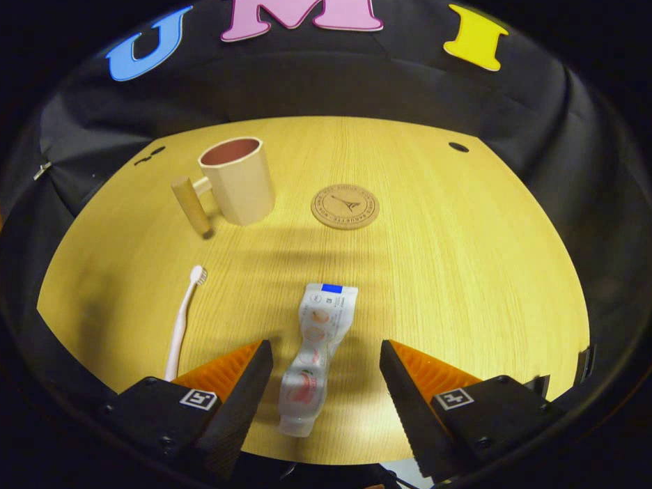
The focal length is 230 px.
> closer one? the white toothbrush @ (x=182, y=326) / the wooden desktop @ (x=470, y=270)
The white toothbrush.
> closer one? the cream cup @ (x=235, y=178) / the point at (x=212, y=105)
The cream cup @ (x=235, y=178).
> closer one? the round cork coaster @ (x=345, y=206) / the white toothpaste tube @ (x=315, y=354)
The white toothpaste tube.
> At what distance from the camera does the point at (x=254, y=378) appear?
10 centimetres.
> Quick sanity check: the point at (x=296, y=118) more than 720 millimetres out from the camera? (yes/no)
No.
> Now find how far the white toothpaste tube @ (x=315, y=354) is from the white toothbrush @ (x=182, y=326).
14 centimetres.
